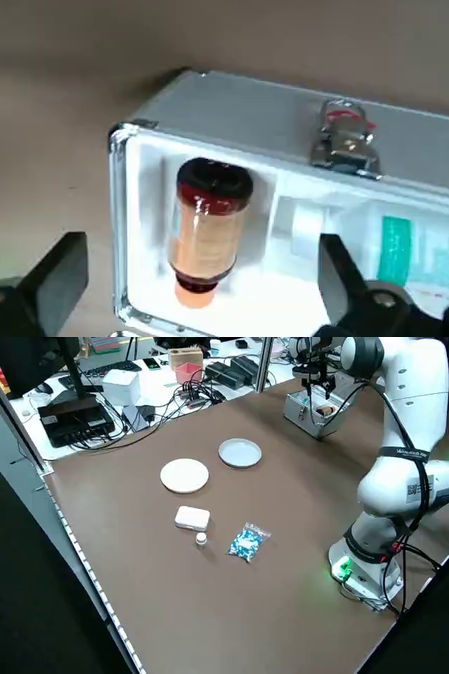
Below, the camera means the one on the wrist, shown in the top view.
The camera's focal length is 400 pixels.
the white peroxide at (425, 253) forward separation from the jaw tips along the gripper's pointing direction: 1.4in
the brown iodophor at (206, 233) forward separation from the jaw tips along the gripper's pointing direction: 2.4in
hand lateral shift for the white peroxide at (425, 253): right: 4.1in
